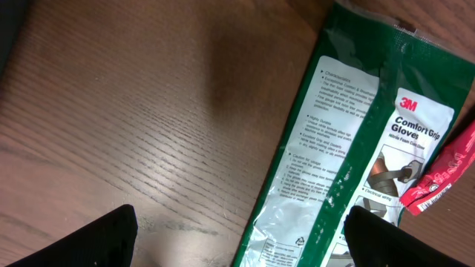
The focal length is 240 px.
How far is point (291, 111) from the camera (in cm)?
19.8
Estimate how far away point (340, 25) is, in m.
0.182
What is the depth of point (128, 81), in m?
0.186
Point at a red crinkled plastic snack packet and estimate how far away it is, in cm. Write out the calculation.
Pixel: (453, 162)
Endpoints: (435, 160), (457, 180)
Size in the image = √((457 − 435)² + (180 − 160)²) = 30 px
Actual size ≈ 2.4 cm
Depth = focal length × actual size / size in the image = 240 × 2.4 / 30 = 19.2 cm
